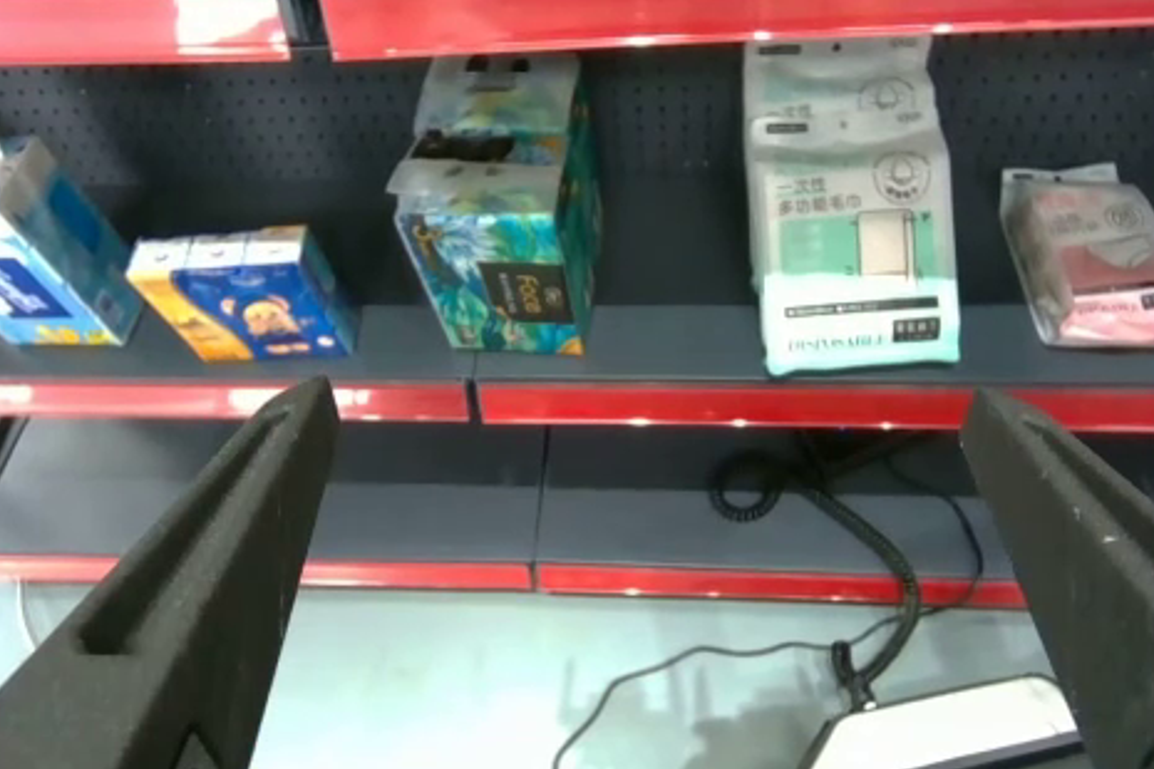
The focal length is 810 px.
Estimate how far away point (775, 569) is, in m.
1.041
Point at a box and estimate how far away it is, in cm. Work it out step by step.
Location: (239, 286)
Opposite edges: (148, 299), (337, 290)
Span in the image = √((337 − 148)² + (299 − 290)²) = 189 px
Actual span ≈ 16.2 cm
Depth = focal length × actual span / span in the image = 810 × 16.2 / 189 = 69.4 cm
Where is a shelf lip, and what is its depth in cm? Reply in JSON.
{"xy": [234, 26], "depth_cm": 44.4}
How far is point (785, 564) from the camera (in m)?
1.044
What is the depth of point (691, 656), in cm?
114.3
